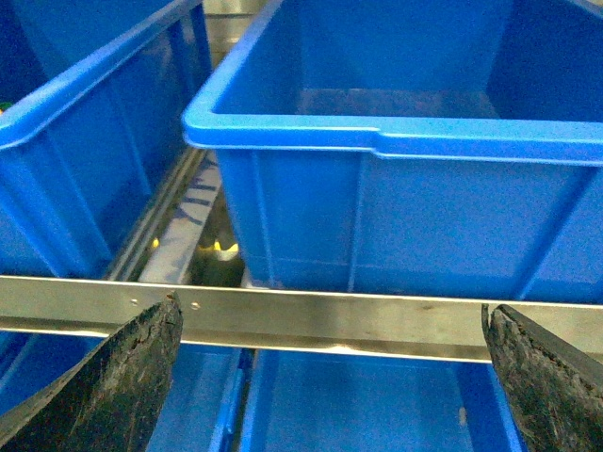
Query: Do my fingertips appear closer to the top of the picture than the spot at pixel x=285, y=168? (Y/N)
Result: N
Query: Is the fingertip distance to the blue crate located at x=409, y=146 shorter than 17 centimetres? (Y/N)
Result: Y
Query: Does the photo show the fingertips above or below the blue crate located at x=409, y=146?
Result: below
